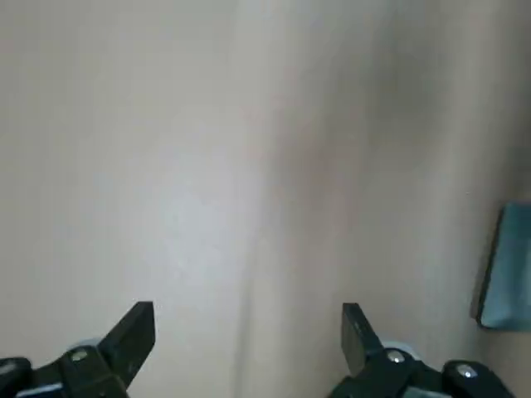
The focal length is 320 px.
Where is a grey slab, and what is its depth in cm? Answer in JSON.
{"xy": [508, 264], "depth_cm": 52.6}
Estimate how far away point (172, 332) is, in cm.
53.0
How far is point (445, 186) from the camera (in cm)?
51.1
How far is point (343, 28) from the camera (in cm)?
47.7
